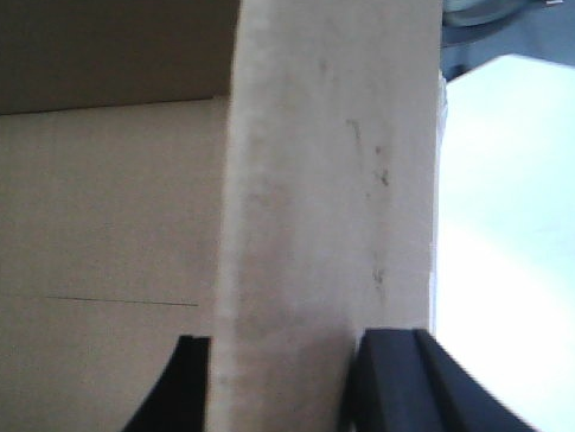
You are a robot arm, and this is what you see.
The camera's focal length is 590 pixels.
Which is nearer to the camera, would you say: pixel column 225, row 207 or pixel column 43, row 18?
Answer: pixel column 225, row 207
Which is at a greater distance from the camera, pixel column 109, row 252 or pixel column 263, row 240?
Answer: pixel column 109, row 252
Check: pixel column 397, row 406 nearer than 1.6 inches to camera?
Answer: Nope
